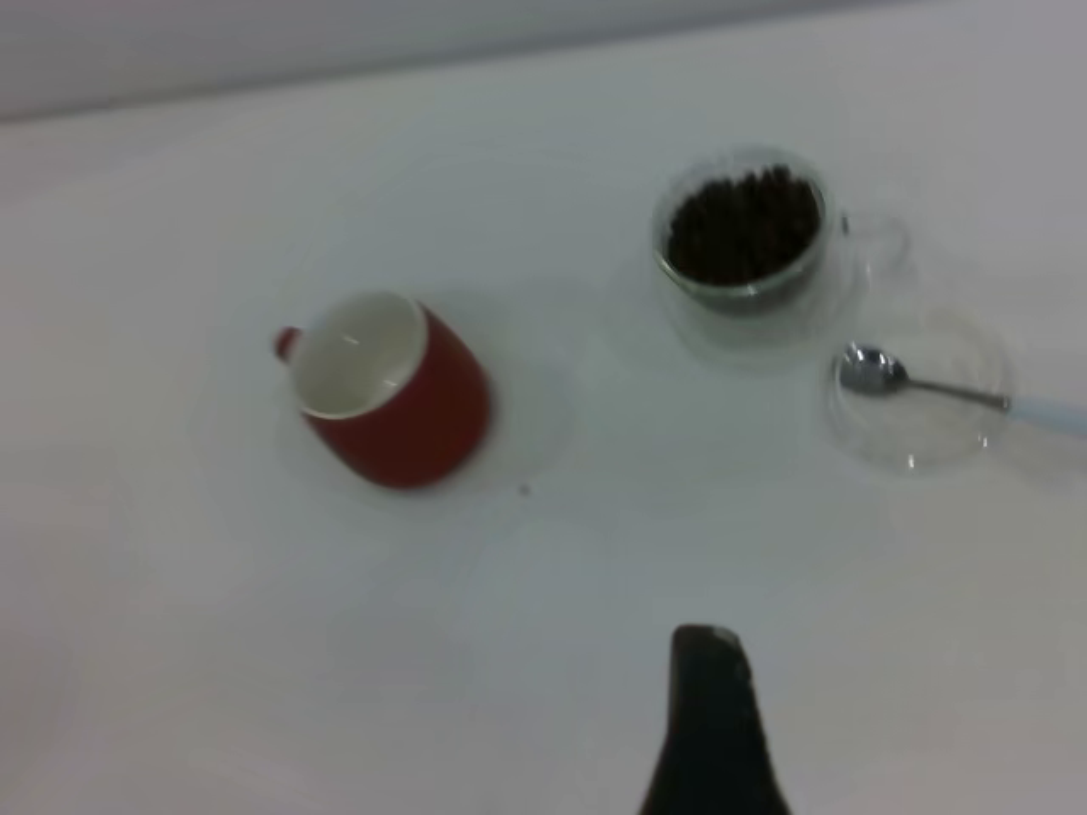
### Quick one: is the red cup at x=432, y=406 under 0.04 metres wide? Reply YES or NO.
NO.

